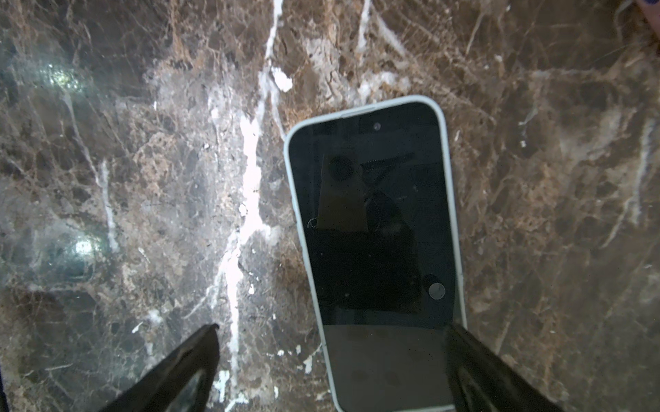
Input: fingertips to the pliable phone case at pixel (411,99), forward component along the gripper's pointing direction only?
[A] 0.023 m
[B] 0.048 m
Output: B
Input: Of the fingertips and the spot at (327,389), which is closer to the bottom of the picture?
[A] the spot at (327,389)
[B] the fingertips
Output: A
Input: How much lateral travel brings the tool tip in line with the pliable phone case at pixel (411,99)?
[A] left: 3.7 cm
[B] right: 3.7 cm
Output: B
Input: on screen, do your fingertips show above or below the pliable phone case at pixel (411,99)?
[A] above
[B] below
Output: B
